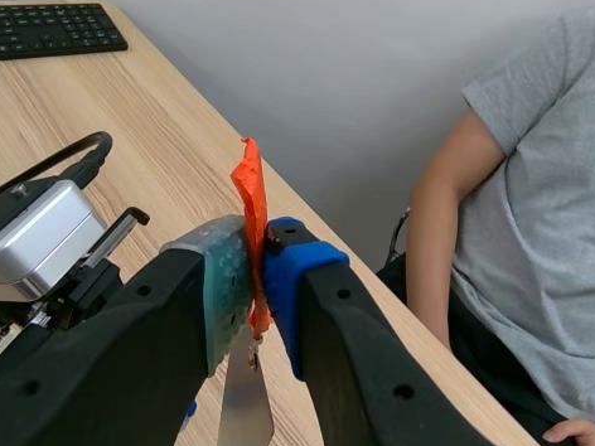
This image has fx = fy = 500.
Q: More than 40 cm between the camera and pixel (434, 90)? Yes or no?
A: yes
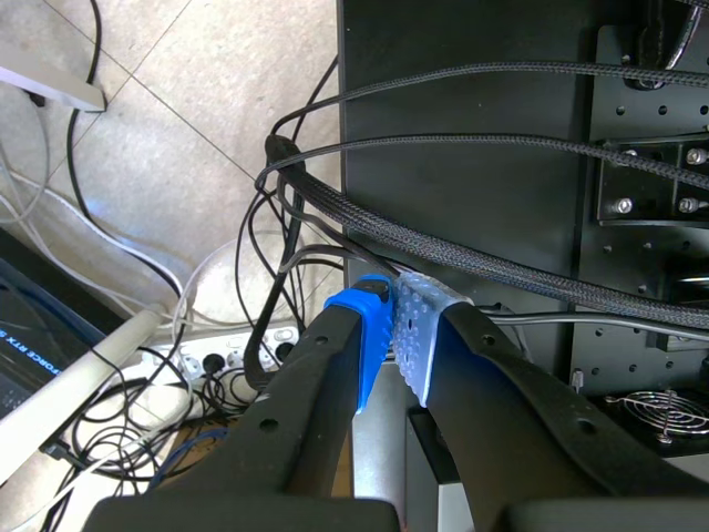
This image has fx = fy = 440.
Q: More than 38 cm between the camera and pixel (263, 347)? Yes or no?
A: yes
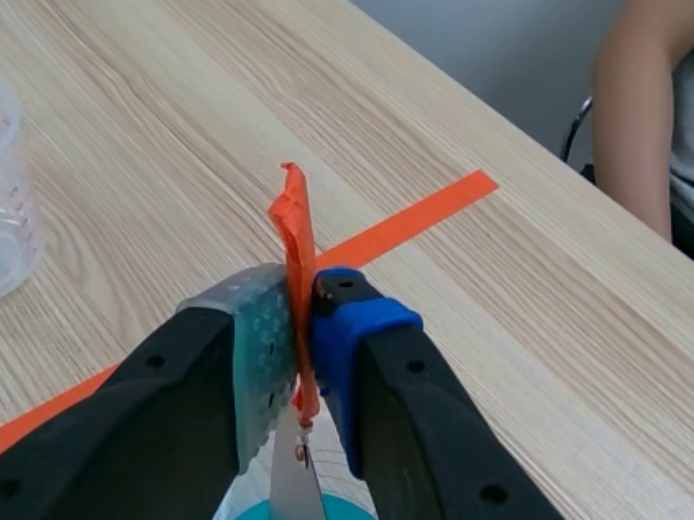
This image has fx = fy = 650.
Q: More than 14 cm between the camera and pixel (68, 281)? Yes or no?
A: yes
